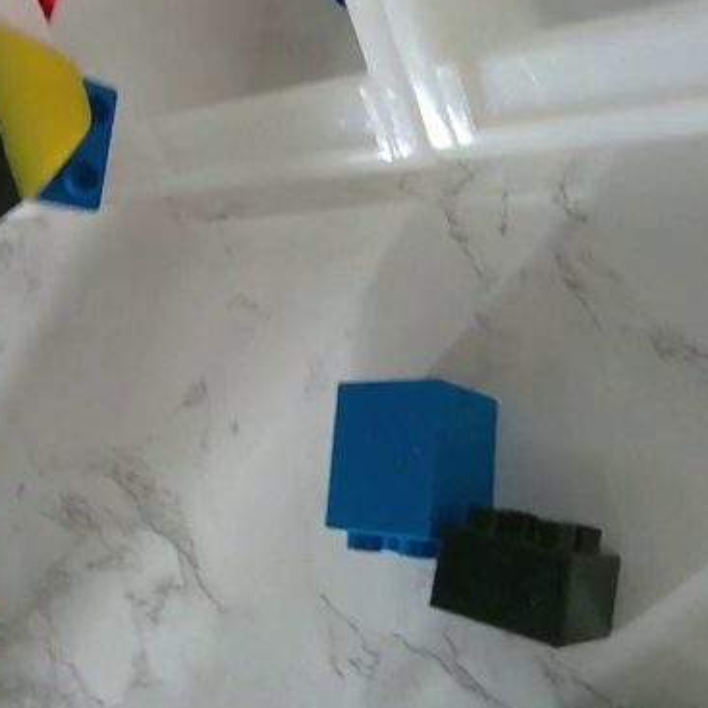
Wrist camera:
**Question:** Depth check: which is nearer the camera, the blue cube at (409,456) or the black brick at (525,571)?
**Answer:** I'd say the black brick.

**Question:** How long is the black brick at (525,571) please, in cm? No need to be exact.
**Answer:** Roughly 4 centimetres.

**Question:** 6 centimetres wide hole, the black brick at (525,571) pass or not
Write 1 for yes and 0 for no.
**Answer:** 1

